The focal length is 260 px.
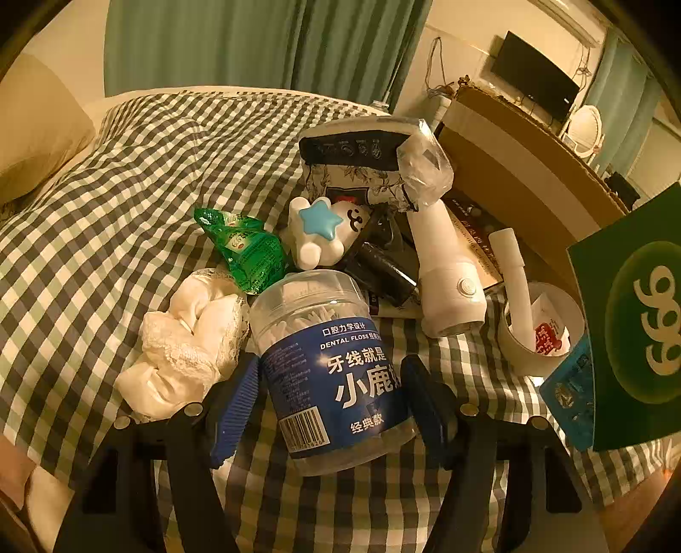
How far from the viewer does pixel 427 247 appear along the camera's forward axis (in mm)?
166

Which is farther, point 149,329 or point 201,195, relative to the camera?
point 201,195

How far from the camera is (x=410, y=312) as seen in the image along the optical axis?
18.3 centimetres

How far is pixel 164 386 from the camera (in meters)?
0.098

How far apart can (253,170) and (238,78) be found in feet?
4.650

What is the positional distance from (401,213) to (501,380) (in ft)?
0.511

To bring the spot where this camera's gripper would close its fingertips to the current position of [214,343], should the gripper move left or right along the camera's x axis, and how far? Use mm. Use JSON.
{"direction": "left", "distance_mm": 56}

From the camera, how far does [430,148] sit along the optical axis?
0.135 m

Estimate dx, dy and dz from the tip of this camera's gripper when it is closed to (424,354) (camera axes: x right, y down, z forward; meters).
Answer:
(0.065, 0.009, 0.042)

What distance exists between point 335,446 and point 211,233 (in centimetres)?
14.0

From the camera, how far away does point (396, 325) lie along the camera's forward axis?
0.598 ft

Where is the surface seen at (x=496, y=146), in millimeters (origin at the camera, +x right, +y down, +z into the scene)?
(150, -133, 176)

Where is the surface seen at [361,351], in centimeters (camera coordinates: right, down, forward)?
(1.2, 2.3, 10.1)

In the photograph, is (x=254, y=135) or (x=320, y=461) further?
(x=254, y=135)

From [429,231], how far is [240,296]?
12.8cm

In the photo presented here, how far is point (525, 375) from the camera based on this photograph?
0.169 meters

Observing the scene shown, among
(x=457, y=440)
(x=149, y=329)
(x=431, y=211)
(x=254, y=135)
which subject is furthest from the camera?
(x=254, y=135)

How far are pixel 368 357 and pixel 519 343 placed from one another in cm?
14.4

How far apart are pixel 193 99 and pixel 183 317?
0.367 metres

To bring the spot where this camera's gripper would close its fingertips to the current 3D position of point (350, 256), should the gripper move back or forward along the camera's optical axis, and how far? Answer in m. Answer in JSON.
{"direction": "forward", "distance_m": 0.032}

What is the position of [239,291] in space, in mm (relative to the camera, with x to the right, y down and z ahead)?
(-51, -1, 139)

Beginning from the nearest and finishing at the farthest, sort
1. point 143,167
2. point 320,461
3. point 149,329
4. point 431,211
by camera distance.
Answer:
point 320,461
point 149,329
point 431,211
point 143,167

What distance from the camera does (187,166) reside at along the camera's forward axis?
22.6cm

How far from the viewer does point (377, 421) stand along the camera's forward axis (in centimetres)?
8.9

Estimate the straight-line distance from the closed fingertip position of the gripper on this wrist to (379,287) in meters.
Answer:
0.061

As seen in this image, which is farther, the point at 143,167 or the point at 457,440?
the point at 143,167

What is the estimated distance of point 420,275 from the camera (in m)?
0.166
